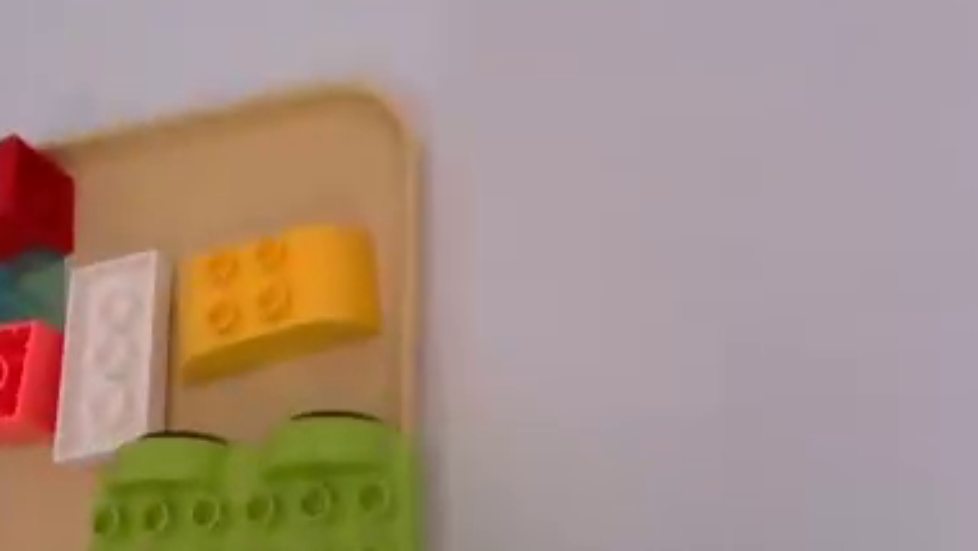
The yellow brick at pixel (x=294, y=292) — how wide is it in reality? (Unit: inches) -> Looks like 1.4 in.
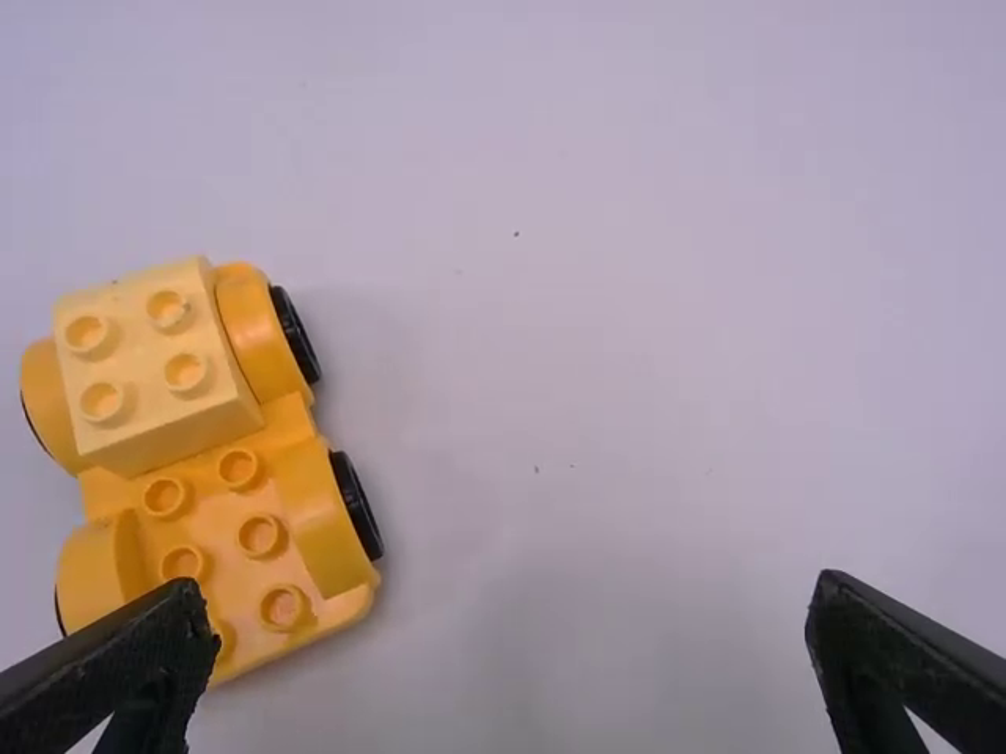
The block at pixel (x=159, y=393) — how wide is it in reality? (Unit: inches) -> Looks like 1.3 in.
